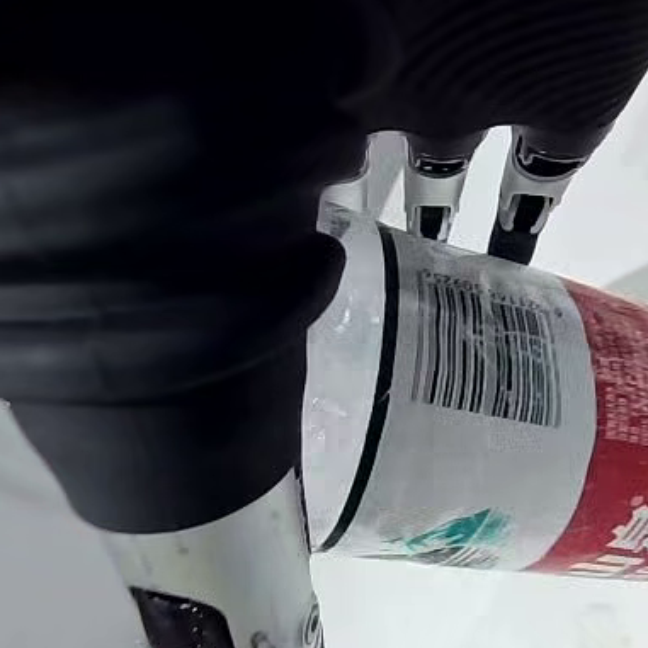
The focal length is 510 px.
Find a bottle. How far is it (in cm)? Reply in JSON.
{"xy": [509, 417], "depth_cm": 9.5}
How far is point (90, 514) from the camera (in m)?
0.072
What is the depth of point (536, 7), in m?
0.063
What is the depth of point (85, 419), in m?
0.064
